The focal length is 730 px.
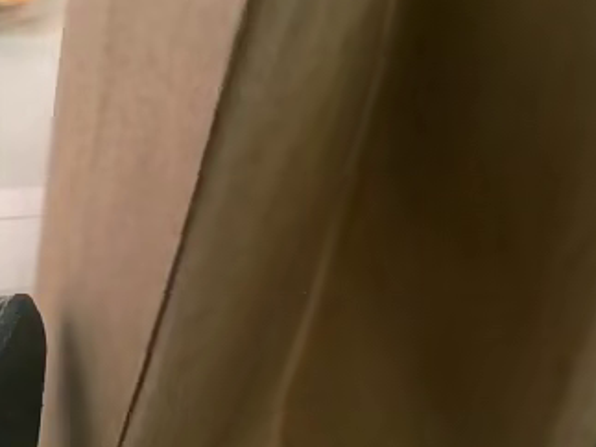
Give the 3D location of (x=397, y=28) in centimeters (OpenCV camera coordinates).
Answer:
(0.9, -1.8, 7.1)

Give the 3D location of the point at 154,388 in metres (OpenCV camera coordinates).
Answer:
(-0.014, 0.016, 0.069)

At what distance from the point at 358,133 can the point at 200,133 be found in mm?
21

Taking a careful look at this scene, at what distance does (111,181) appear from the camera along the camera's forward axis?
0.263ft

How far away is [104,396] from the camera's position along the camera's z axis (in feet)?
0.25

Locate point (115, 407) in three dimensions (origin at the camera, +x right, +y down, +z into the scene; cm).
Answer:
(-1.9, 1.9, 7.4)

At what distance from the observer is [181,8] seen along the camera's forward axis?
65 mm

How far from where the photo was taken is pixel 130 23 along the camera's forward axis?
79mm

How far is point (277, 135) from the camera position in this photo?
2.47 inches

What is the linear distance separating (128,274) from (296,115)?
2.4cm

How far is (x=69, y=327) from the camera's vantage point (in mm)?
91

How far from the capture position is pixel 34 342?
0.266 ft

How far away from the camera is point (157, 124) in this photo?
0.221 feet

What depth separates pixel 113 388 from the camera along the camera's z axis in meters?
0.07
